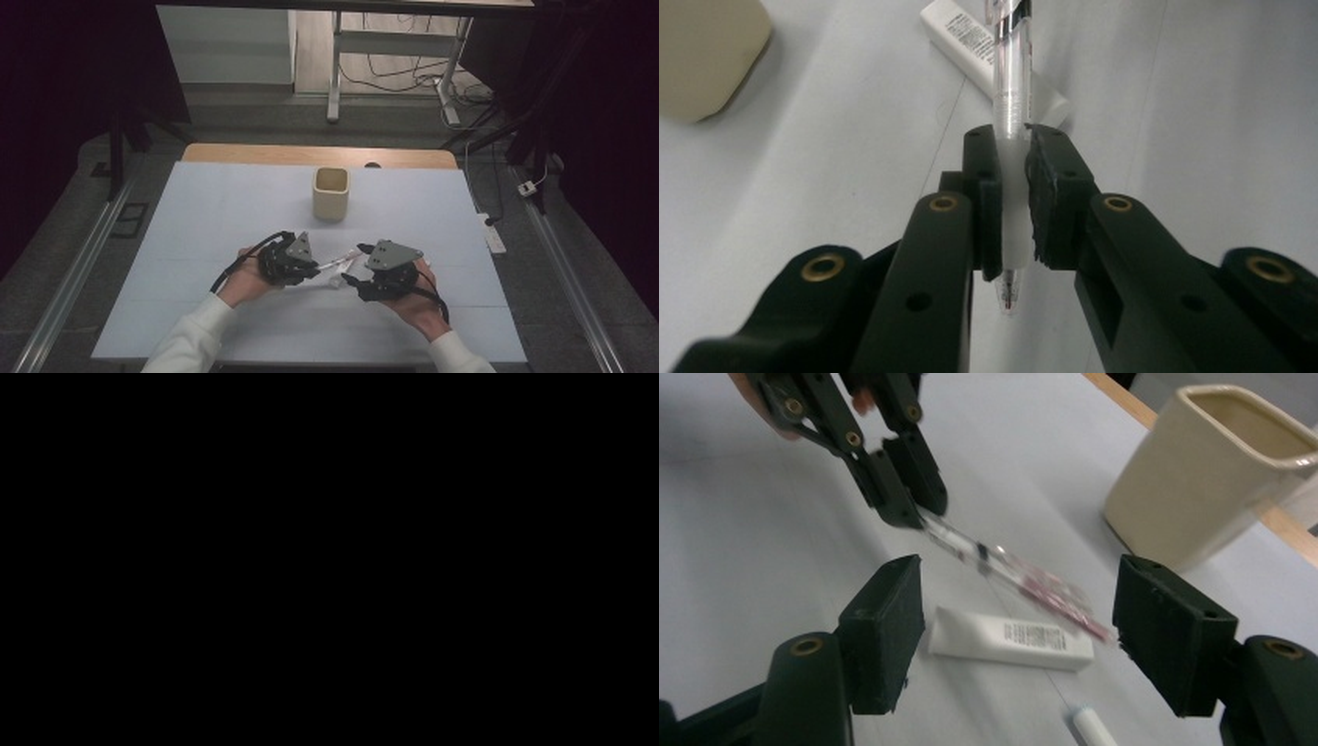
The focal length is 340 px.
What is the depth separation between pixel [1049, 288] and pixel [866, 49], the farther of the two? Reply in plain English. Looks like 4.3 centimeters.
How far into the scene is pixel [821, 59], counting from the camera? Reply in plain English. That's 19.1 centimeters.
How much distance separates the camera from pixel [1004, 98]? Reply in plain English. 9.5 centimeters.
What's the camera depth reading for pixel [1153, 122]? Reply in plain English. 16.4 centimeters or so.
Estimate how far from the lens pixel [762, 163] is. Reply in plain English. It's roughly 17.6 centimeters from the lens.
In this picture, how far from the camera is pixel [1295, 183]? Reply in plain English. Pixel [1295, 183] sits about 15.1 centimeters away.
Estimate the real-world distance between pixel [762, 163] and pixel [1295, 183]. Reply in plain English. It's about 25.9 centimeters.
